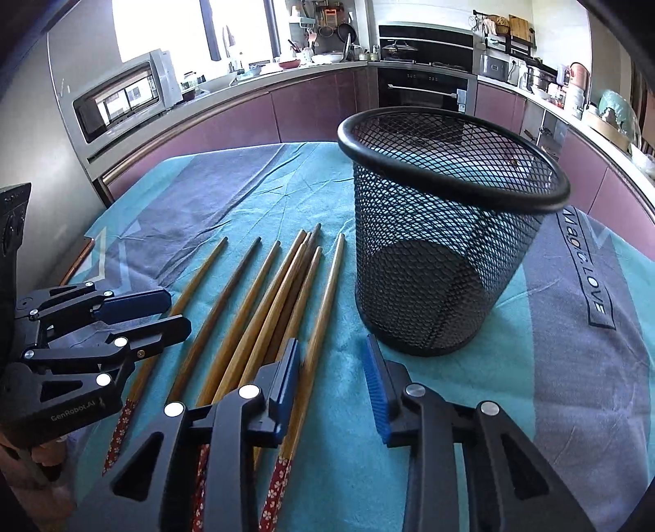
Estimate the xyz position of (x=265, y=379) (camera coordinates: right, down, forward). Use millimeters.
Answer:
(-25, 37, 91)

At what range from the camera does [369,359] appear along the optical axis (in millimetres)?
106

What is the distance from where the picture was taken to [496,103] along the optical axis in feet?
4.118

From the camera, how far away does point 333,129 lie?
1377 mm

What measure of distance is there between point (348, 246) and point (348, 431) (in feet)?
0.391

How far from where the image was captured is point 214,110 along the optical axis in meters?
0.586

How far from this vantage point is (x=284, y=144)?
281mm

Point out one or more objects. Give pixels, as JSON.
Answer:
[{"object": "microwave", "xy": [123, 98]}]

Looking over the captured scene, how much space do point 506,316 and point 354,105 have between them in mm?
1993

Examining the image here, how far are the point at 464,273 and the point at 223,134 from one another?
2.798 ft

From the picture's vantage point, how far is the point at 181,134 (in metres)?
0.519

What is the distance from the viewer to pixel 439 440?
0.175ft

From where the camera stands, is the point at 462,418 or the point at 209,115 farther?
the point at 209,115

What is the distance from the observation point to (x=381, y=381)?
0.086m

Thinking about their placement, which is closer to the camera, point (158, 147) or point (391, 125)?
point (391, 125)

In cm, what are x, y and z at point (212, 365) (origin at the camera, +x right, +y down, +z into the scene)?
(-6.5, 4.6, 12.4)

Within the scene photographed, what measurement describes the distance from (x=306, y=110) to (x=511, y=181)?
1.276 metres

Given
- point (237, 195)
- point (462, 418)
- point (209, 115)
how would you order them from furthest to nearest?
point (209, 115) → point (237, 195) → point (462, 418)
